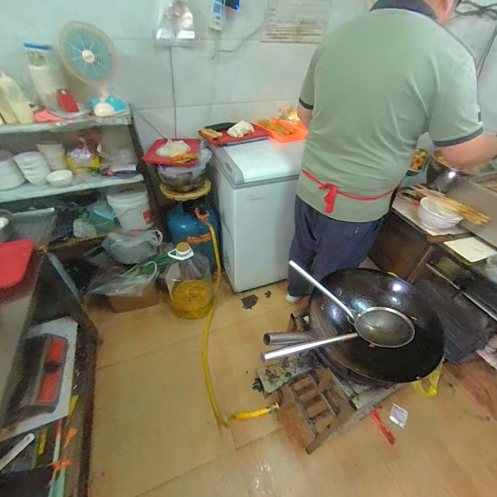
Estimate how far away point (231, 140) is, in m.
1.443
